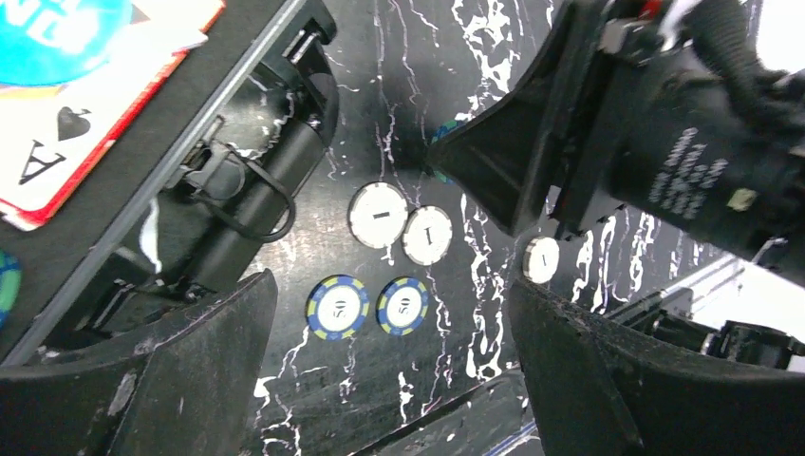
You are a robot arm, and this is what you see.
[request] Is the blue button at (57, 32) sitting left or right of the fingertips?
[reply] left
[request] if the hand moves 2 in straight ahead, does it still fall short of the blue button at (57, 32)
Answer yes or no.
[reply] no
